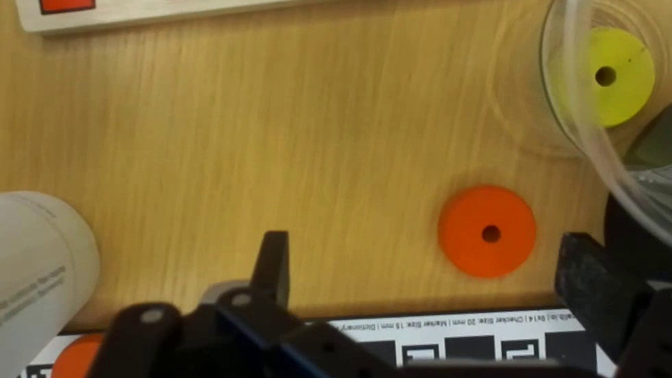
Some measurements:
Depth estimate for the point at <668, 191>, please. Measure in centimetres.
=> ~14.6 centimetres
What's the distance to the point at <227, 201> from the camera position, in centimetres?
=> ~20.8 centimetres
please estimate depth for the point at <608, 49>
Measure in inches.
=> ~7.3 inches
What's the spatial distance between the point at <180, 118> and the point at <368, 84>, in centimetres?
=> ~7.8 centimetres
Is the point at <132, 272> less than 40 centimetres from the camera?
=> yes
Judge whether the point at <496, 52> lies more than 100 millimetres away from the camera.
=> yes
